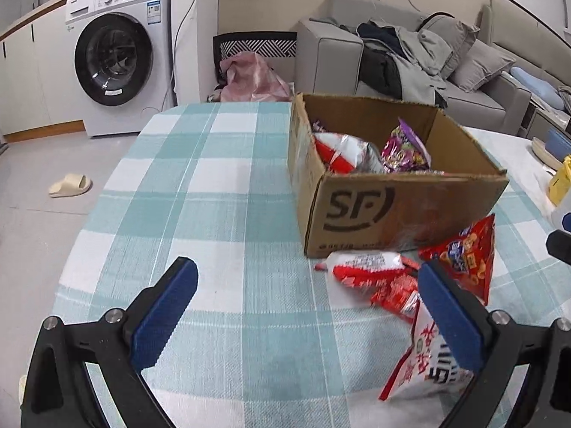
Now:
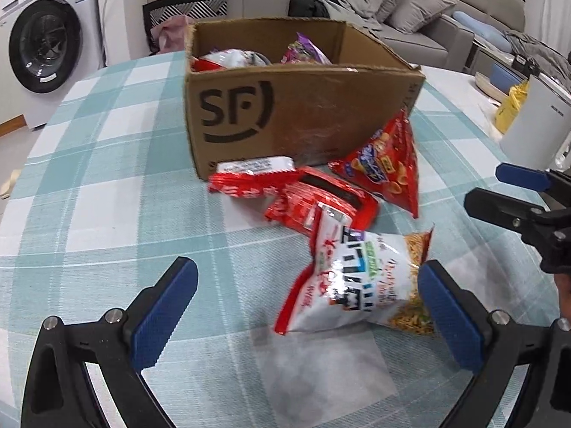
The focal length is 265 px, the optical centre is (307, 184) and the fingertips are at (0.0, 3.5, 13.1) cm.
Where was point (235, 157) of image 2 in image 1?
[345, 243]
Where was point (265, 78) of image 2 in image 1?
[391, 185]
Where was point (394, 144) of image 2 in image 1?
[480, 244]
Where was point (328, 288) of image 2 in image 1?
[426, 368]
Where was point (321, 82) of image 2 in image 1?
[432, 190]
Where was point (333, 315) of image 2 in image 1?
[424, 387]
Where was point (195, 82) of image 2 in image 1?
[331, 183]
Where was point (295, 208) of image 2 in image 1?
[396, 296]
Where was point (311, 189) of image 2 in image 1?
[411, 280]
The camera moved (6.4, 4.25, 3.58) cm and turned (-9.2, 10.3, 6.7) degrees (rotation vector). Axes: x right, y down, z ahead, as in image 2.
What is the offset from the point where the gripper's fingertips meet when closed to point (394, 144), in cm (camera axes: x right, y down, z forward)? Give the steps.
In image 1: (480, 244)
Lens distortion: too large to triangulate
Estimated depth ≈ 22.6 cm
Right of the camera ≈ 7.8 cm
Down from the camera ≈ -3.6 cm
From the fingertips = (right, down, depth) - fingertips = (7.8, -3.6, 22.6) - (0.0, 3.5, 13.1) = (7.8, -7.1, 9.5) cm
Is that point where the fingertips would close? no
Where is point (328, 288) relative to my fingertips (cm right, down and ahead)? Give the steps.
In image 1: (426, 368)
Lens distortion: too large to triangulate
Estimated depth ≈ 14.6 cm
Right of the camera ≈ 1.2 cm
Down from the camera ≈ 6.1 cm
From the fingertips = (right, down, depth) - fingertips = (1.2, 6.1, 14.6) - (0.0, 3.5, 13.1) = (1.2, 2.6, 1.5) cm
Is that point where the fingertips would close? no
